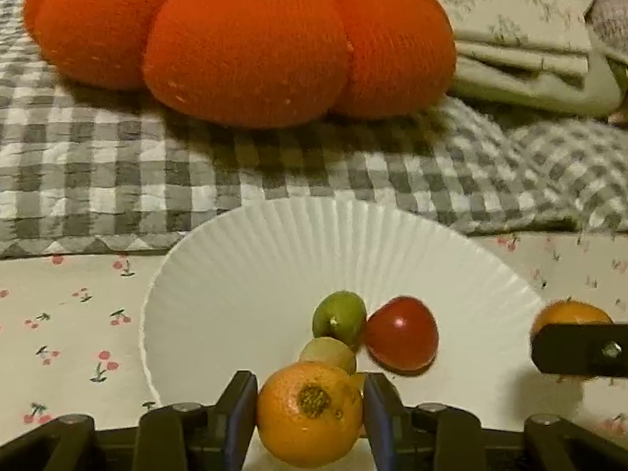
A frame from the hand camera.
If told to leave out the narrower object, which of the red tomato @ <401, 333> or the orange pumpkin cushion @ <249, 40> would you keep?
the orange pumpkin cushion
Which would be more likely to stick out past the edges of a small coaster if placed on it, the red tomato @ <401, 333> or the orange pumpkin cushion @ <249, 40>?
the orange pumpkin cushion
